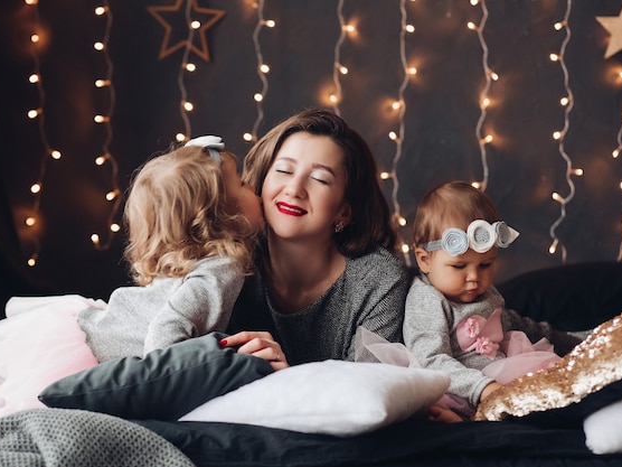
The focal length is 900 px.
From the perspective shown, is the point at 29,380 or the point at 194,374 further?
the point at 29,380

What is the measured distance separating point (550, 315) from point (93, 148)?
1869mm

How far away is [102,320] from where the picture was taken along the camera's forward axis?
2.12m

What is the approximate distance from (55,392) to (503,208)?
8.03ft

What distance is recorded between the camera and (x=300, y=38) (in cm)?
364

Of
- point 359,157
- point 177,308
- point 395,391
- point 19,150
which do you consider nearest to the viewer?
point 395,391

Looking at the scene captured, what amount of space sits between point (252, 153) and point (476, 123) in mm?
1555

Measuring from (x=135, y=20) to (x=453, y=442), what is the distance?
101 inches

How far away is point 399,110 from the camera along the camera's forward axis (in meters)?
3.65

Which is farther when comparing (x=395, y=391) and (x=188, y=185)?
(x=188, y=185)

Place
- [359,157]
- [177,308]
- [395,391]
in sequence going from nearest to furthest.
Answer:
[395,391]
[177,308]
[359,157]

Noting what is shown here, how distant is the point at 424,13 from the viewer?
362 cm

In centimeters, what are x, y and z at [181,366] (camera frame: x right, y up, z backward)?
(-24, -24, -164)

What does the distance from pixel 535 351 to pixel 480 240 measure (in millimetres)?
328

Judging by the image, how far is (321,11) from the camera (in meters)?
3.64

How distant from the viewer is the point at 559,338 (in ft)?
8.01

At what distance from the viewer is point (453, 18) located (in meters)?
3.62

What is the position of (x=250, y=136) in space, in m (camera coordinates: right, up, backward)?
(-0.24, 0.39, -3.61)

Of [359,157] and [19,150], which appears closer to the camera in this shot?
[359,157]

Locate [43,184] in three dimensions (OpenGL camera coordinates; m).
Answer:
(-1.03, 0.19, -3.46)

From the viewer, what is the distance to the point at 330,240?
2.31m

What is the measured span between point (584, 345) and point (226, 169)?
928 mm

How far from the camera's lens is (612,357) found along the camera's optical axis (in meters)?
1.53
